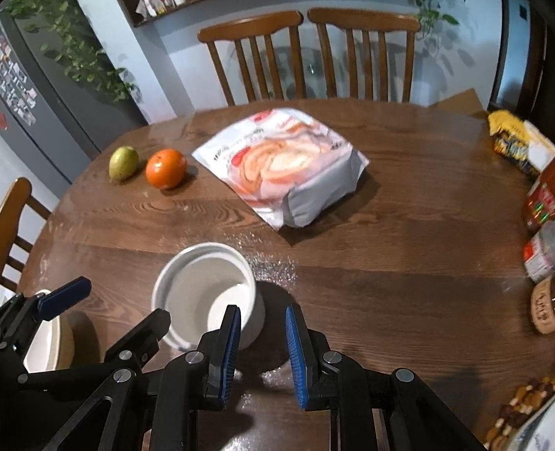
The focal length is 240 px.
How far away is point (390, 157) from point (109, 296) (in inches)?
16.07

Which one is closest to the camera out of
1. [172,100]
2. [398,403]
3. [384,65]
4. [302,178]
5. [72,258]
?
[398,403]

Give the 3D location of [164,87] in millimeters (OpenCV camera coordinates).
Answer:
(-594, -771, 1057)

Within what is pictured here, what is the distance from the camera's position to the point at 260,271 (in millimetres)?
229

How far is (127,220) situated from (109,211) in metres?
0.067

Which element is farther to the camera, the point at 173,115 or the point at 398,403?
the point at 173,115

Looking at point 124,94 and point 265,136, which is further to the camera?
point 124,94

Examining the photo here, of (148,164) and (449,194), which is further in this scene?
(148,164)

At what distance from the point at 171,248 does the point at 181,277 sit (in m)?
0.098

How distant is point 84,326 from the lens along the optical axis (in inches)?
8.85

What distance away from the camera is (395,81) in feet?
3.034

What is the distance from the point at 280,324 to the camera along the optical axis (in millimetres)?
197

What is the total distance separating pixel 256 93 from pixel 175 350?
3.640 ft

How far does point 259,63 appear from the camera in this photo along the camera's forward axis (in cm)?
86.5

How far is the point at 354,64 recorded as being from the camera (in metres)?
0.802

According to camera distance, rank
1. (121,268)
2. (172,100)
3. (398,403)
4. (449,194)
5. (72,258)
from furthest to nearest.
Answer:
1. (172,100)
2. (72,258)
3. (121,268)
4. (449,194)
5. (398,403)

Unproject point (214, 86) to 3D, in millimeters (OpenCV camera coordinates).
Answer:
(-343, -807, 1186)

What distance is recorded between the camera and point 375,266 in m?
0.211

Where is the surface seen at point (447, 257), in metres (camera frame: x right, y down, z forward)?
(0.174, 0.028, 0.200)

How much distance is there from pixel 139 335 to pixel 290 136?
245 millimetres

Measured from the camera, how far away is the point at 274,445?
0.443 ft

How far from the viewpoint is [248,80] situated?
928 millimetres

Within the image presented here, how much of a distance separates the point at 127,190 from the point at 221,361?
0.389 metres
